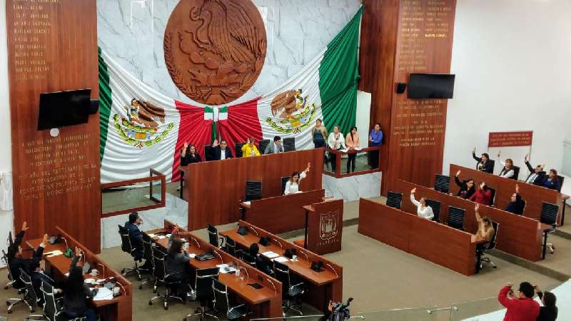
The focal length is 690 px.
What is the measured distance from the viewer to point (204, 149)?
14.1m

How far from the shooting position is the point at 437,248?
12234 mm

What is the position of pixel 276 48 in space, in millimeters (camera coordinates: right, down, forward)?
(-199, -2492, 15320)

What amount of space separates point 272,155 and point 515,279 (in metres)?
5.22

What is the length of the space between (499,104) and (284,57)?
5.61 m

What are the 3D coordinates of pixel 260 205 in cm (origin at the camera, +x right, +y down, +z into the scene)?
(-48, 84, 1294)

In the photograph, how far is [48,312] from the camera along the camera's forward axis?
8.95 m

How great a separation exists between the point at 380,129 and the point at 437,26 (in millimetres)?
2688

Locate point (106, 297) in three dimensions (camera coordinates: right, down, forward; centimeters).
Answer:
(-232, 178, 892)

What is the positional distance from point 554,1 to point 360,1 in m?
4.98

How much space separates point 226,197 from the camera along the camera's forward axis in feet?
44.4

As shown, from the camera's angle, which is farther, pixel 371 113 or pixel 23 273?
pixel 371 113

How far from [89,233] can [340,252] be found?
14.9 feet

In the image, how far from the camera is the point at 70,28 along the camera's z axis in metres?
11.2

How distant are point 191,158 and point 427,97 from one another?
588 cm

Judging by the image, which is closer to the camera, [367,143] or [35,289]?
[35,289]

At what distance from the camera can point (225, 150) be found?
13891mm

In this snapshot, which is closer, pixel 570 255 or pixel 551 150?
pixel 570 255

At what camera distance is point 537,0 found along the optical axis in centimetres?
1686

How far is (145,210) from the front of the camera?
12.8 meters

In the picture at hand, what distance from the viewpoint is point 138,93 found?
1365cm

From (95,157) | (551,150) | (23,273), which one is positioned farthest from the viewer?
(551,150)

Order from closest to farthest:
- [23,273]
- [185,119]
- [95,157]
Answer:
1. [23,273]
2. [95,157]
3. [185,119]
